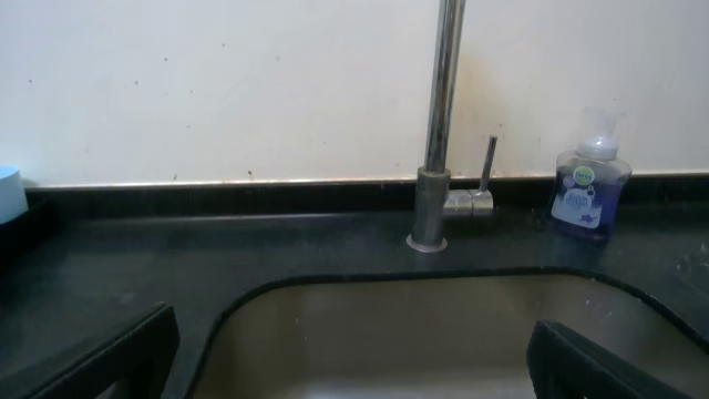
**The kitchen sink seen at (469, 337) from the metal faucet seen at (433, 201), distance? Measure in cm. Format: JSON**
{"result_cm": 16.8}

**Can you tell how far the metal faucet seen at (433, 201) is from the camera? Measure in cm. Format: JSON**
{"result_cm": 41.4}

